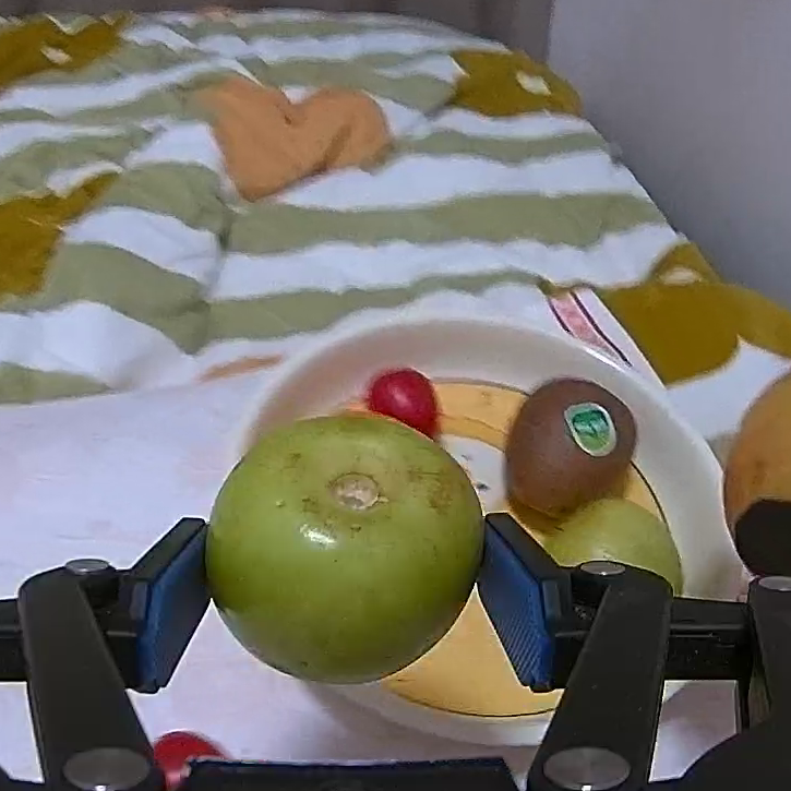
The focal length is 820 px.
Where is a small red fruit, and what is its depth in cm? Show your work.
Position in the image: (397, 390)
Edge pixels: (372, 381), (437, 410)
Apparent size = √((437 - 372)² + (410 - 381)²) = 71 px
Real size ≈ 2.9 cm
Distance = focal length · real size / apparent size = 820 · 2.9 / 71 = 33.5 cm
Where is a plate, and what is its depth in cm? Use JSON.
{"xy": [324, 384], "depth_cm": 34.3}
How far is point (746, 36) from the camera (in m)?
0.86
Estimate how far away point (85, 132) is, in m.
0.87
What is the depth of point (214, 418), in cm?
35.7
